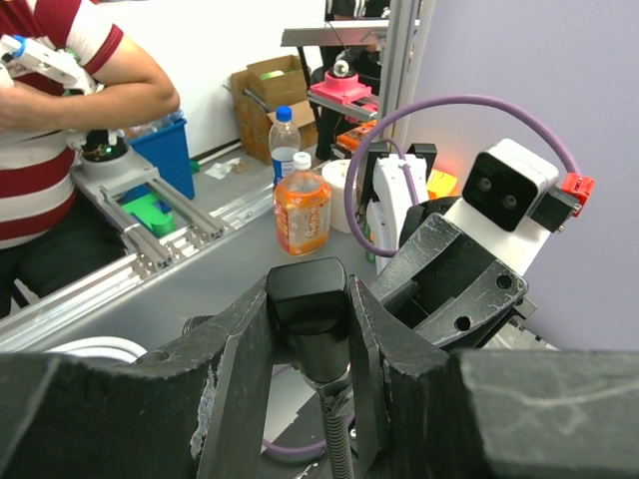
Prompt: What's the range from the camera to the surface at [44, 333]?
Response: That's 63.3 cm.

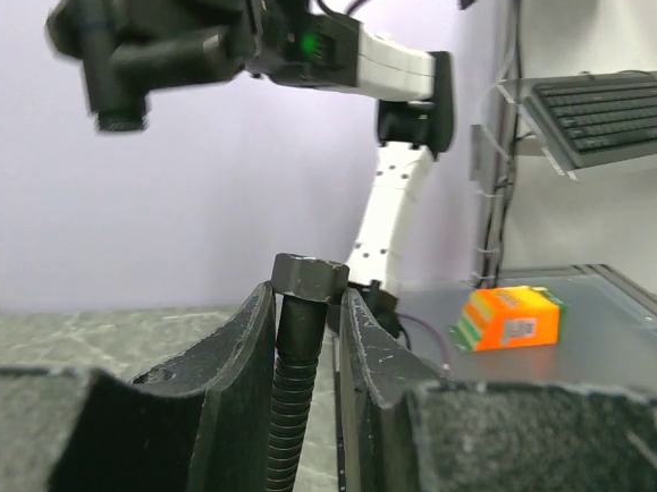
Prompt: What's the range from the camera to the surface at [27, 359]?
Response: That's 71.0 cm.

